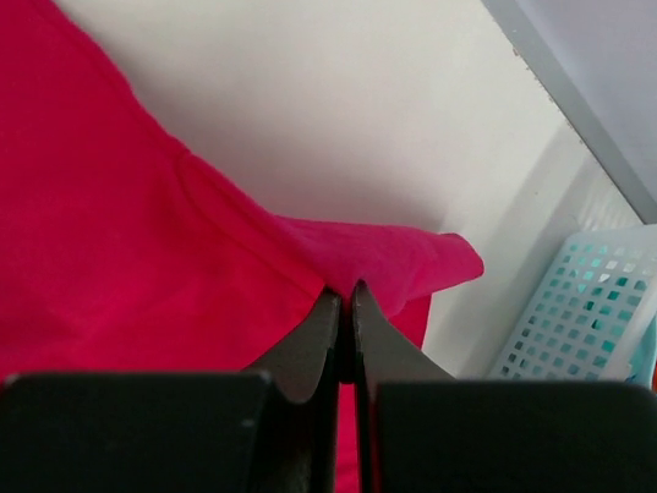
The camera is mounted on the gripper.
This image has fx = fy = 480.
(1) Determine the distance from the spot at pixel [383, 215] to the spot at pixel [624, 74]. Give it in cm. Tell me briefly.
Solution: I'd say 20.1cm.
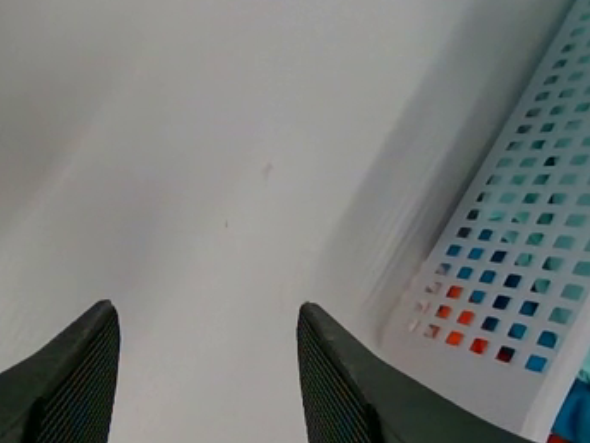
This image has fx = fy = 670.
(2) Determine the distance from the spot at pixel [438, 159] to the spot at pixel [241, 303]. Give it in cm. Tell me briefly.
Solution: I'd say 13.0cm.
